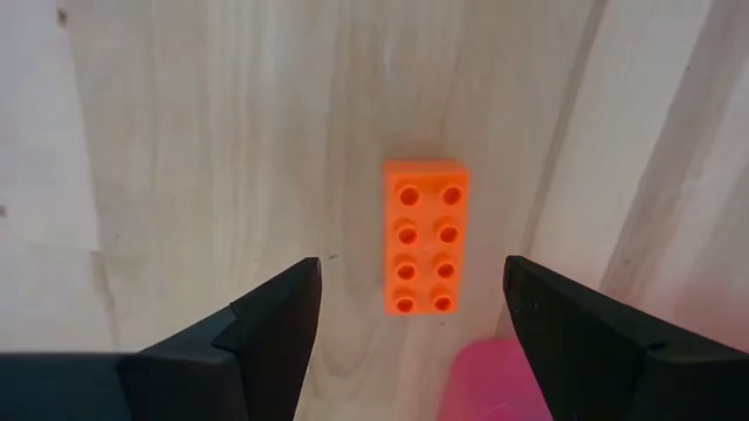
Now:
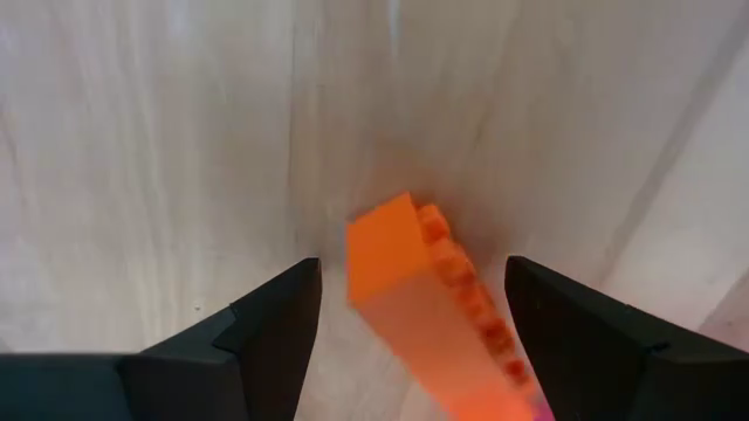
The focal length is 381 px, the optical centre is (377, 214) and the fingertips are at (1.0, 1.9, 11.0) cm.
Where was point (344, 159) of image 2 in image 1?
[361, 146]
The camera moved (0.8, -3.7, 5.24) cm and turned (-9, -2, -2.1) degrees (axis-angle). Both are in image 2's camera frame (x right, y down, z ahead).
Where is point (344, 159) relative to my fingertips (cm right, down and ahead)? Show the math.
Same point in image 1: (361, 146)
Lens distortion: small
Without the rotation = (361, 146) rotated by (9, 2, 2.1) degrees = (378, 82)
Disparity in y = 82 - 159 = -77 px
Pixels from centre = 82 - 214 = -132 px
Depth = (focal length * move down - pixels from centre * move ahead) / disparity = (381 * (-3.7) - (-132) * 5.24) / (-77) = (-1409.7 - (-691.68)) / (-77) = -718.02 / (-77) = 9.3 cm
Right of the camera = (x - centre x) * depth / focal length = (344 - 377) * 9.3 / 381 = -0.8 cm
Down from the camera = (y - centre y) * depth / focal length = (159 - 214) * 9.3 / 381 = -1.3 cm
From the fingertips = (right, down, depth) - fingertips = (-0.8, -1.3, 9.3) - (1.0, 1.9, 11.0) = (-1.8, -3.2, -1.7) cm
Would closing now pinch that exact spot? no
